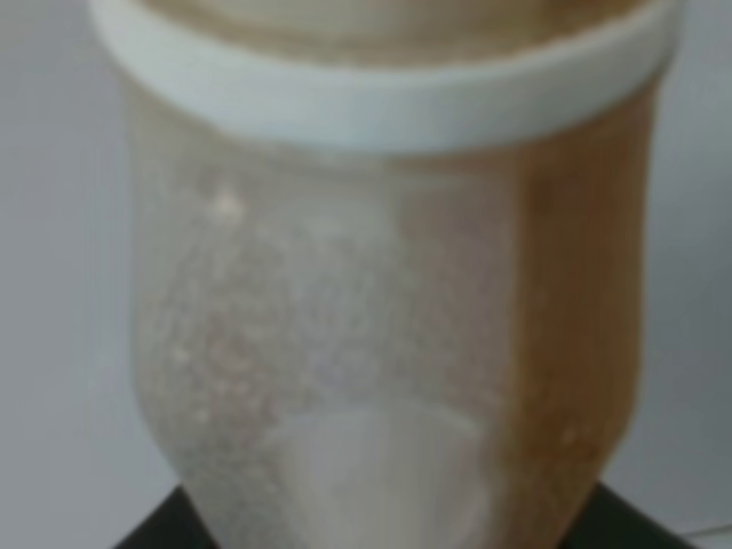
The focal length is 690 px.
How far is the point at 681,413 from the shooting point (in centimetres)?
24.1

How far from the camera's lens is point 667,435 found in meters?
0.241

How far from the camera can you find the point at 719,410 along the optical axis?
24.2cm

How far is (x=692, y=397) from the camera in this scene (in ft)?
0.790

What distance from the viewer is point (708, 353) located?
23.8 centimetres

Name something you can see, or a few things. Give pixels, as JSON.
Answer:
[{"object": "bottle", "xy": [389, 286]}]

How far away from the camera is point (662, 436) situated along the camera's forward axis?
24.2 centimetres
